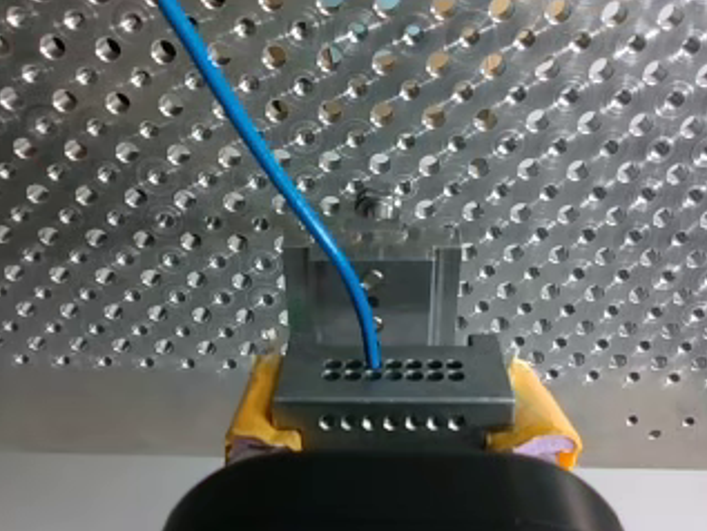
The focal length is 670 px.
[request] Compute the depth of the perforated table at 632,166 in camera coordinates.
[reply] approx. 10.6 in
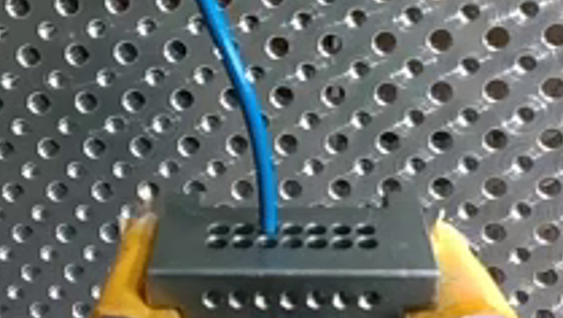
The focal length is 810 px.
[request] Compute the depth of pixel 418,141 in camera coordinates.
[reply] approx. 12.3 in
